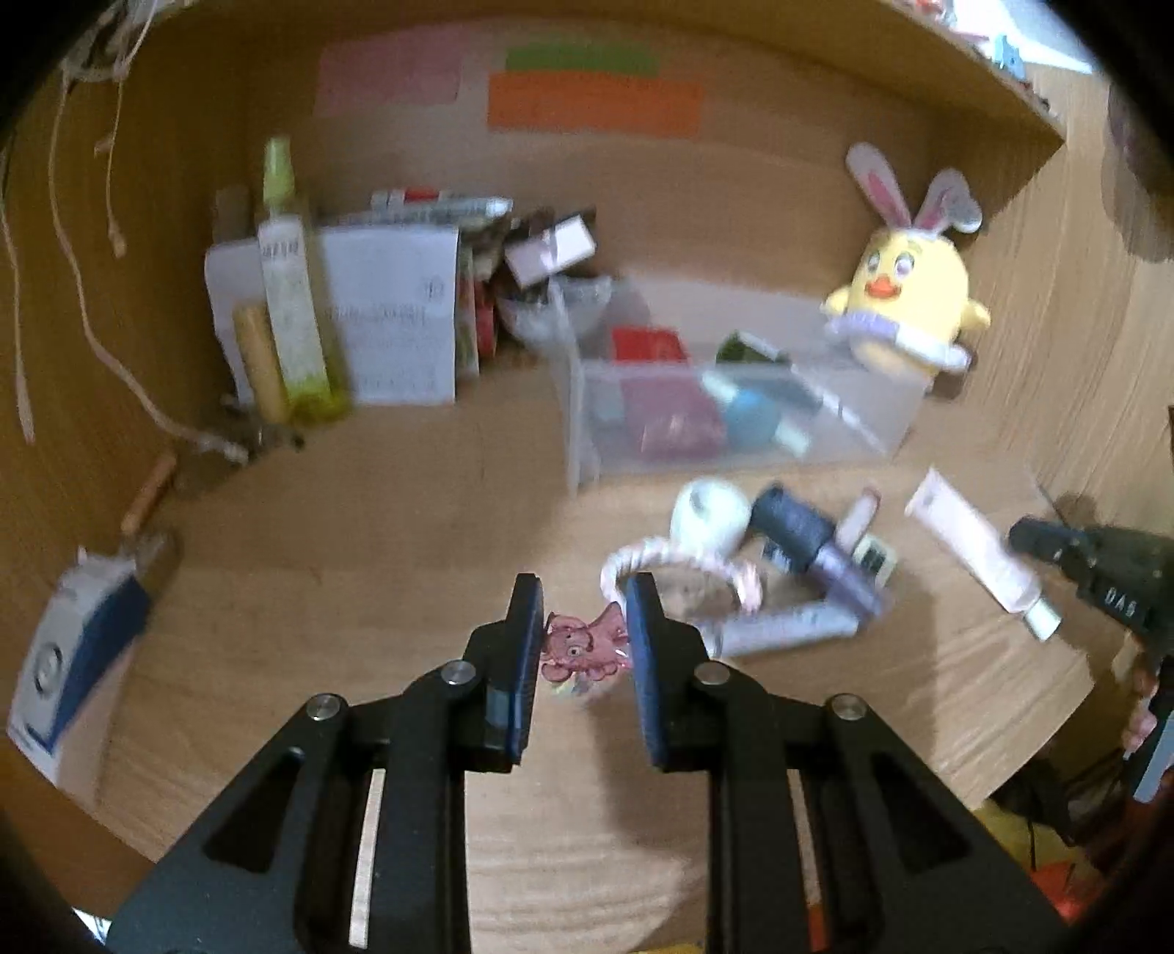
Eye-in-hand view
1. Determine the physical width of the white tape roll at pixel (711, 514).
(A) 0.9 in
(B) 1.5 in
(B) 1.5 in
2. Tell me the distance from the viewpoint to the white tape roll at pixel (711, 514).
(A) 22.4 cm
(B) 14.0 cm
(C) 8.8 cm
(A) 22.4 cm
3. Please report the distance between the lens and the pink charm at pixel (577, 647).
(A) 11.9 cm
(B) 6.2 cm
(A) 11.9 cm
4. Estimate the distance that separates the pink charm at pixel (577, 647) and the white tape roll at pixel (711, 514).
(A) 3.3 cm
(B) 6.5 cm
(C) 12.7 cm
(C) 12.7 cm
